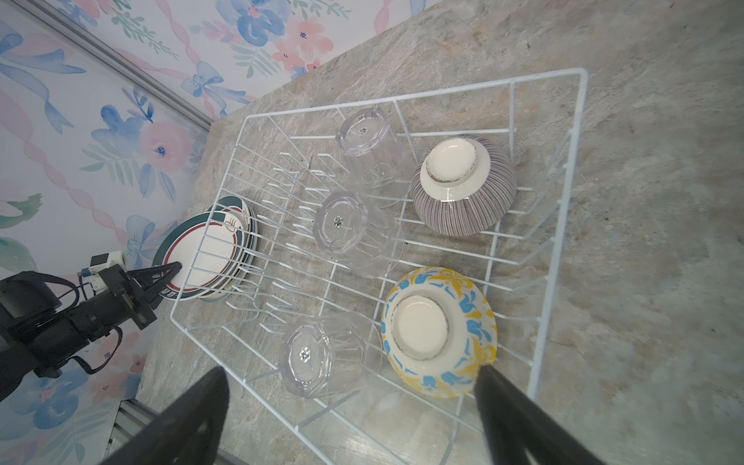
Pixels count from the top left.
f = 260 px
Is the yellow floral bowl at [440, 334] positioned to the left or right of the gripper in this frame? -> Right.
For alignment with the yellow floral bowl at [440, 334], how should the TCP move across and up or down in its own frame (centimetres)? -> 7.8cm to the right and 8.7cm down.
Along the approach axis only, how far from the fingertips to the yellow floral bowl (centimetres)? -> Around 10.1cm.
